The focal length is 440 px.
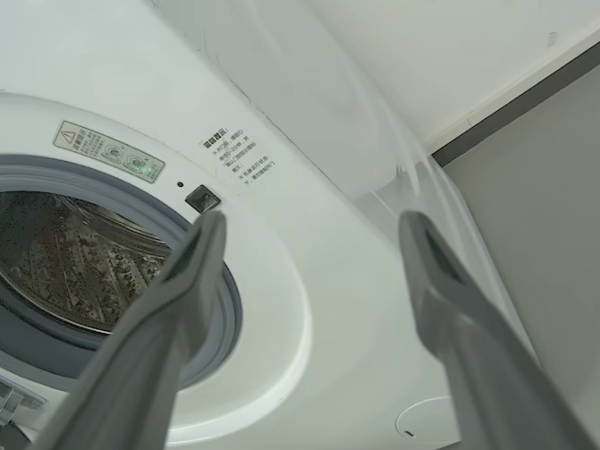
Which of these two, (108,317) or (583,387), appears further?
(108,317)

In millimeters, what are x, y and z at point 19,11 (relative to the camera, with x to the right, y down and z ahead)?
(-174, -132, 264)

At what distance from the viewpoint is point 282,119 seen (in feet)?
1.059

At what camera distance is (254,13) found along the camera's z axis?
1.366 feet

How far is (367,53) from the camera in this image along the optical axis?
854 mm

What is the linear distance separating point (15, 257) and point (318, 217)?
47.2 centimetres

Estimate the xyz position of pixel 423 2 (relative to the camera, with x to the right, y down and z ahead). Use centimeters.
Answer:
(22.7, -41.3, 79.0)

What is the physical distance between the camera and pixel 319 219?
0.353 m

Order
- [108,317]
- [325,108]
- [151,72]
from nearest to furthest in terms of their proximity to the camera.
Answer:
1. [151,72]
2. [325,108]
3. [108,317]

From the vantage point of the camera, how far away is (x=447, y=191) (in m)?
0.794

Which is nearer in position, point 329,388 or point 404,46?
point 329,388

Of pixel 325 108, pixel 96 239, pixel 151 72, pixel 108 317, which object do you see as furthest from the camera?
pixel 96 239

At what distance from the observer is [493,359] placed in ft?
0.250

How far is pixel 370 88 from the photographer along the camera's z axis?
750 mm

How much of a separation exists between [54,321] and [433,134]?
0.787 metres

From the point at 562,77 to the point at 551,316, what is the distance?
516mm

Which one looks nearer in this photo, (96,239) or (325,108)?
(325,108)

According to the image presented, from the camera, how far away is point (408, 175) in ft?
1.911

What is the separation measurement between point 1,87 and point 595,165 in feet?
2.623

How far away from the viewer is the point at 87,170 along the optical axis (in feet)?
1.173

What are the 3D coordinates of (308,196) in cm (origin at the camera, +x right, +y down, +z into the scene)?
(0.6, -2.3, 33.9)

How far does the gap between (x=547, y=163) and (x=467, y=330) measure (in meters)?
0.827

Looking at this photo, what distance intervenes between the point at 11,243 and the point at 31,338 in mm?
137
